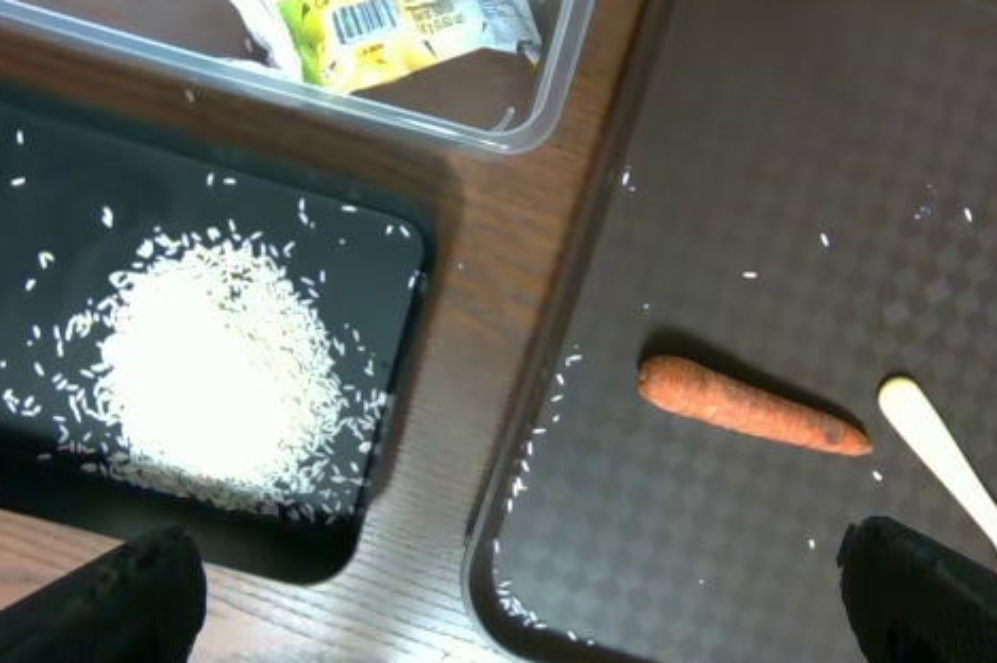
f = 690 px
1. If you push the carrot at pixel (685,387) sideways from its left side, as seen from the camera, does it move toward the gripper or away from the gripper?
away from the gripper
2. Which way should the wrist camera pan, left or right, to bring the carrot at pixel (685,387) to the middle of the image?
right
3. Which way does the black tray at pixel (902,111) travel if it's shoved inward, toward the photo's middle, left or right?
left
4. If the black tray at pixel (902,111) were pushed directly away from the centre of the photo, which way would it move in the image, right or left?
right
